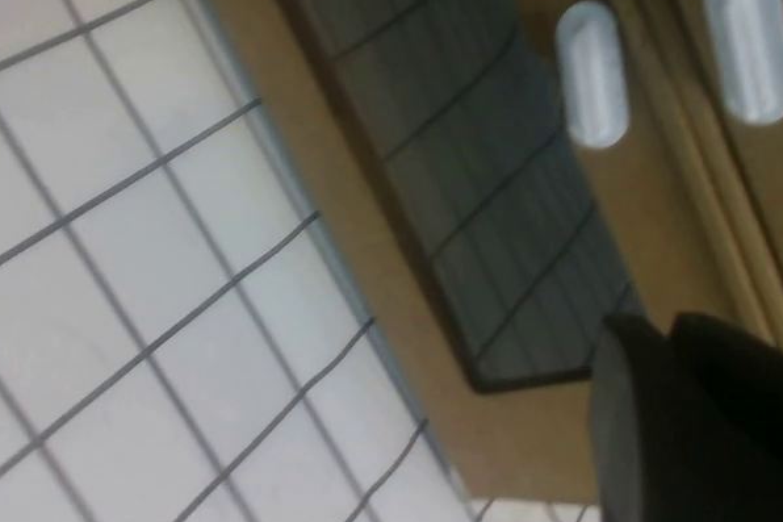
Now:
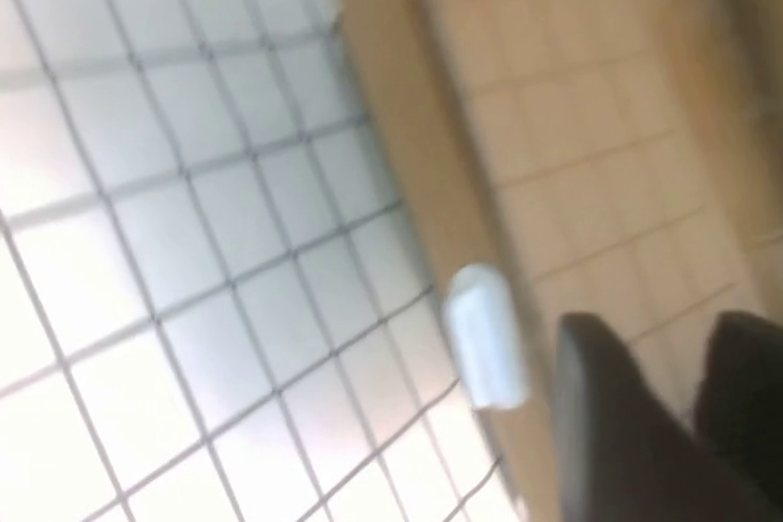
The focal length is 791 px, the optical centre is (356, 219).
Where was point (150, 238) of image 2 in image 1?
out of view
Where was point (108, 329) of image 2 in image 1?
out of view
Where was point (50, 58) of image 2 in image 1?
out of view
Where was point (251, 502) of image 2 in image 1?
out of view
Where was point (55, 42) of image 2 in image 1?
out of view
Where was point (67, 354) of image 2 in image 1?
out of view
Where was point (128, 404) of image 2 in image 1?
out of view
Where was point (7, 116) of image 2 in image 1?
out of view
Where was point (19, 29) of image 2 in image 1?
out of view
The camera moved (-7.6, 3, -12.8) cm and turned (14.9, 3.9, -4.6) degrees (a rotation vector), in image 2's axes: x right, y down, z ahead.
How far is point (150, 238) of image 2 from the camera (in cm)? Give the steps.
Match in image 1: out of view, so can't triangulate
Estimated depth ≈ 32.3 cm
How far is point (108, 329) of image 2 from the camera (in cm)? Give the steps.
Match in image 1: out of view, so can't triangulate
Estimated depth ≈ 29.7 cm
